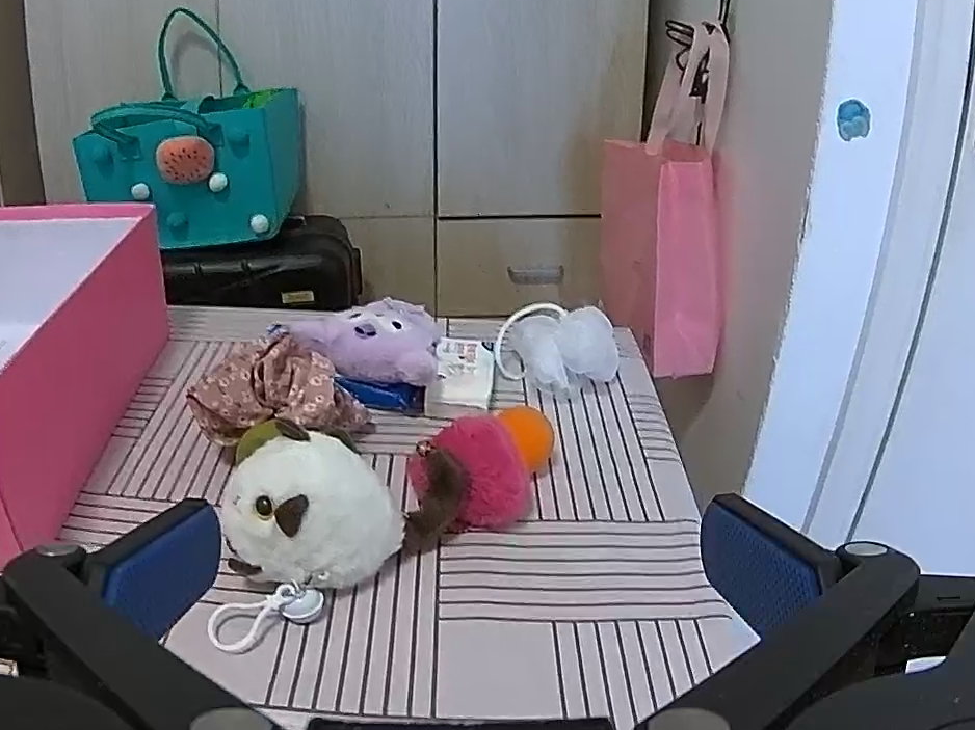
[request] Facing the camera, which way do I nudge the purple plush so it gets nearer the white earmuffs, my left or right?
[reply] Left
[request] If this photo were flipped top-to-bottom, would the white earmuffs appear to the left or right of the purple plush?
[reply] Right
